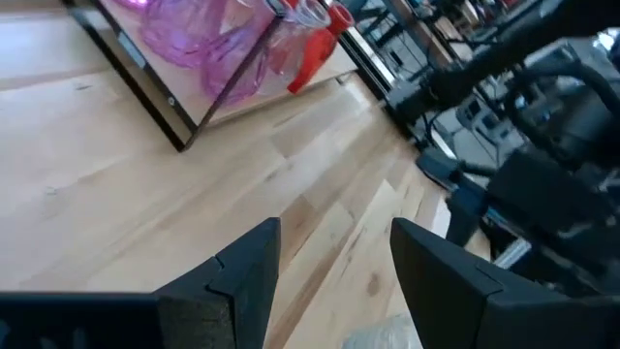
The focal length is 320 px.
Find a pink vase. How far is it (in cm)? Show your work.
Pixel: (181, 22)
Endpoints: (141, 33), (218, 33)
Span in pixels = 218 − 141 = 77 px
True span ≈ 7.4 cm
Distance from the camera = focal length × true span ÷ span in pixels = 320 × 7.4 ÷ 77 = 30.8 cm
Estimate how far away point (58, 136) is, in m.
0.250
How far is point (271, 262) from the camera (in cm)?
8.9
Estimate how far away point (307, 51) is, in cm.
36.7
